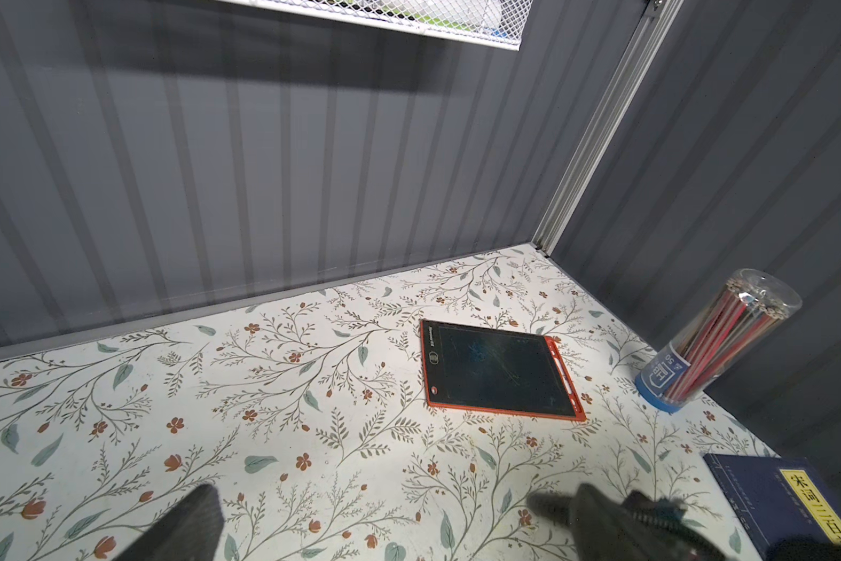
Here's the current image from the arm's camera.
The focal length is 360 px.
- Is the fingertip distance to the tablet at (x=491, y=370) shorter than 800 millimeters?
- yep
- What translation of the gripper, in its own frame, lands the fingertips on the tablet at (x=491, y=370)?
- right 141 millimeters; down 234 millimeters; forward 353 millimeters
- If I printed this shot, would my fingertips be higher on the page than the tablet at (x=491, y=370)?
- nope
